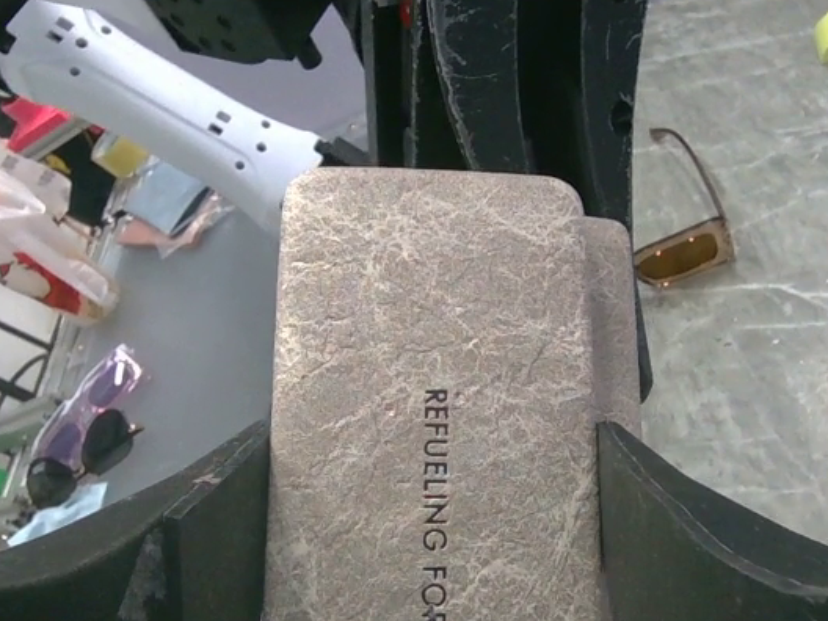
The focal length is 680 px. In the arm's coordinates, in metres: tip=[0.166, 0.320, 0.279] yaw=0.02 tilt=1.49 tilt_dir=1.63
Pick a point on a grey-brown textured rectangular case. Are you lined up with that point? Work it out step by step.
Grey-brown textured rectangular case: at (428, 369)
Where the gripper would land, going straight down: (436, 435)
Gap right in the picture ≈ 0.007 m
Gap up in the picture ≈ 0.006 m
Picture right, in the arm's axes = (cos(yaw), sin(yaw)) = (cos(0.02), sin(0.02)) = (1.000, 0.020)
Picture up, in the arm's axes = (-sin(yaw), cos(yaw)) = (-0.020, 1.000)
Move = gap right × picture right + gap up × picture up = 0.007 × (1.000, 0.020) + 0.006 × (-0.020, 1.000) = (0.007, 0.006) m
Goal = tip + move = (0.166, 0.320) + (0.007, 0.006) = (0.173, 0.326) m
Length of the move = √(0.007² + 0.006²) = 0.009 m
Lined up (within 0.02 m)? 0.009 < 0.02, so yes
